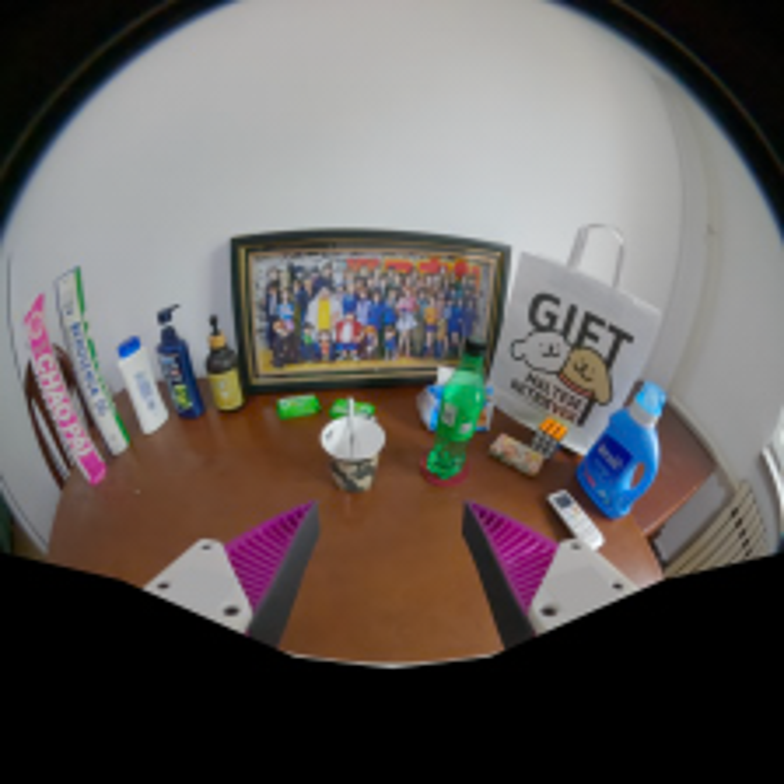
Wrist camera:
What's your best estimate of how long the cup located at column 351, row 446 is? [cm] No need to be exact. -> Around 12 centimetres, longest side.
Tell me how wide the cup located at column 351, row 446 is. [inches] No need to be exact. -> I'd put it at 3 inches.
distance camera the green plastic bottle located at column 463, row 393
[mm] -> I'd estimate 405 millimetres.
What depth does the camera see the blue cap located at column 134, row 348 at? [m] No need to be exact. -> About 0.43 metres from the camera.
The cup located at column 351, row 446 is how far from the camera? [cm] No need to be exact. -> 48 centimetres or so.
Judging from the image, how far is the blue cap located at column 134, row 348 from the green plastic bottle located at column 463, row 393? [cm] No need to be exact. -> It's about 61 centimetres.
